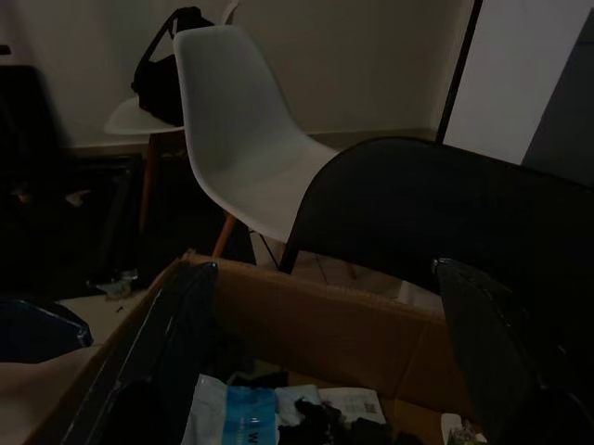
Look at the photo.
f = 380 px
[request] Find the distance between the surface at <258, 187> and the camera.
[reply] 96.3 centimeters
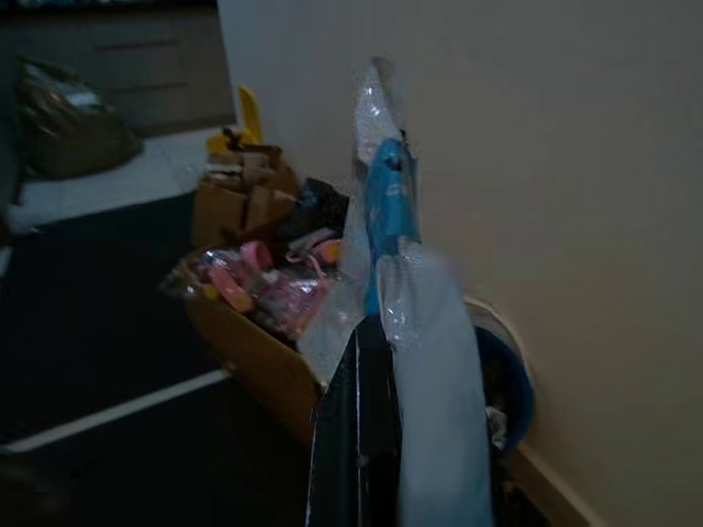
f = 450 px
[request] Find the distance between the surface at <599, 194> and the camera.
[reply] 54.8 centimeters
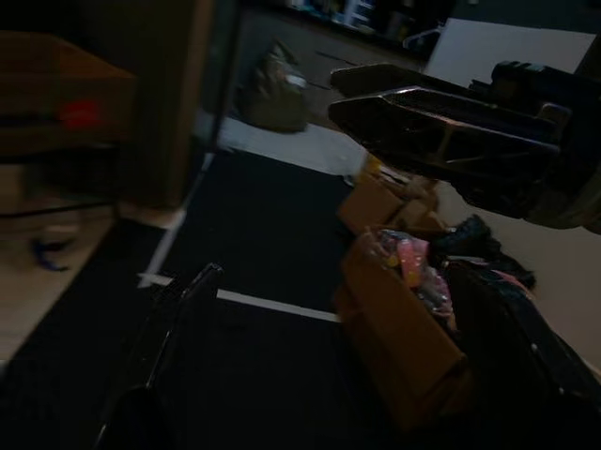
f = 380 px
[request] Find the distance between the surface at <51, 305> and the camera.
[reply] 97.1 centimeters
